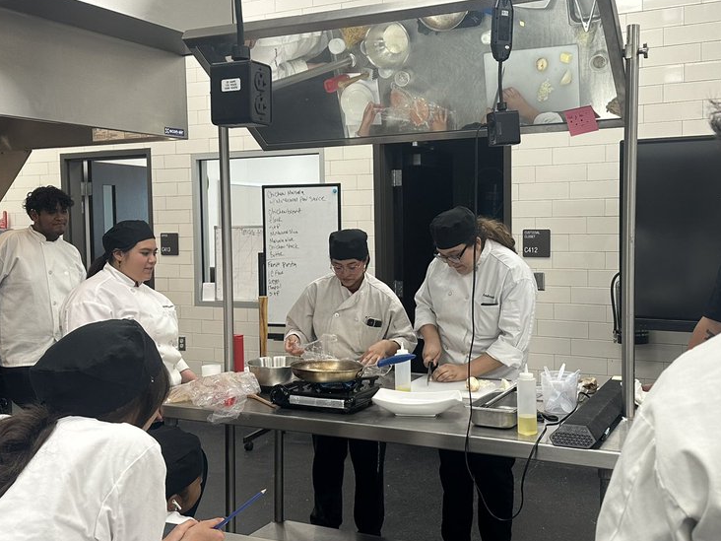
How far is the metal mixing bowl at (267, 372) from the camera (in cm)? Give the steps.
Edge pixels: (249, 370), (289, 361)
True size ≈ 15.5 cm
Size in pixels = √((289 - 249)² + (370 - 361)²) = 41 px
Focal length ≈ 770 px
Depth = focal length × true size / size in pixels = 770 × 15.5 / 41 = 291.1 cm
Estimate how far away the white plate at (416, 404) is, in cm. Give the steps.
Edge pixels: (372, 399), (461, 401)
True size ≈ 29.5 cm
Size in pixels = √((461 - 372)² + (401 - 399)²) = 89 px
Depth = focal length × true size / size in pixels = 770 × 29.5 / 89 = 255.2 cm
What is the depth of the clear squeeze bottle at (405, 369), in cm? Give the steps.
Edge pixels: (405, 351), (401, 391)
True size ≈ 14.4 cm
Size in pixels = √((405 - 401)² + (391 - 351)²) = 40 px
Depth = focal length × true size / size in pixels = 770 × 14.4 / 40 = 277.2 cm
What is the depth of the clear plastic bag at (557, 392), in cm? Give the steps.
Edge pixels: (562, 365), (562, 419)
True size ≈ 17.6 cm
Size in pixels = 419 - 365 = 54 px
Depth = focal length × true size / size in pixels = 770 × 17.6 / 54 = 251.0 cm
